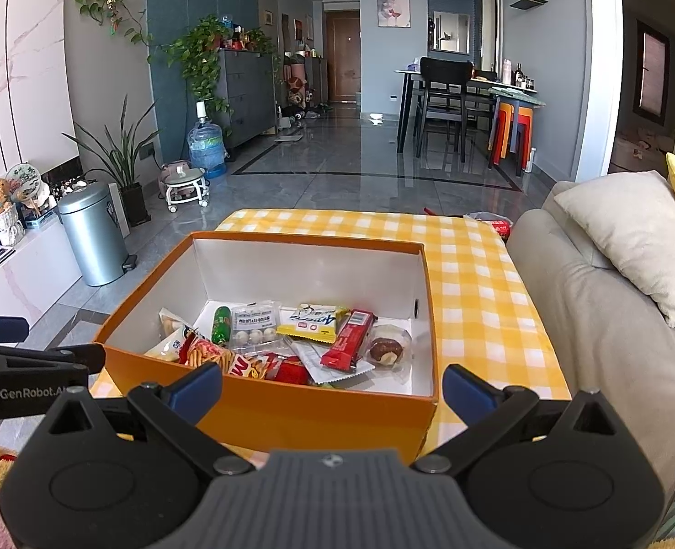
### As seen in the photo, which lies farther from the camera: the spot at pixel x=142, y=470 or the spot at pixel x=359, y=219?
the spot at pixel x=359, y=219

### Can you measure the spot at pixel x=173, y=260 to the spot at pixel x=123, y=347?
5.0 inches

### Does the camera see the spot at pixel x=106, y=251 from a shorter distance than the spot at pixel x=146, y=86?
yes

